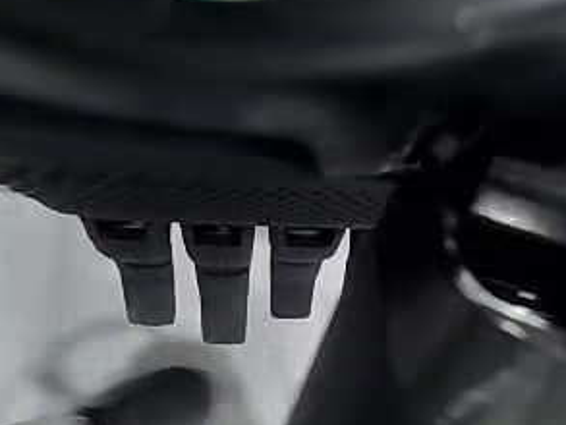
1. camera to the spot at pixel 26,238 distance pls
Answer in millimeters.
Close to 531 mm.
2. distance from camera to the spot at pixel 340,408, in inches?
Around 2.4 in.
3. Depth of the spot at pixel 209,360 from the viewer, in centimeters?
Roughly 54.9 cm.
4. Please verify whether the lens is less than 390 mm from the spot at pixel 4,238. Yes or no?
No
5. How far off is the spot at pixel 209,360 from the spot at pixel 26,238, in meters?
About 0.197 m, straight-line.
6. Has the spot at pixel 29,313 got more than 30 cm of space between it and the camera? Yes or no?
Yes
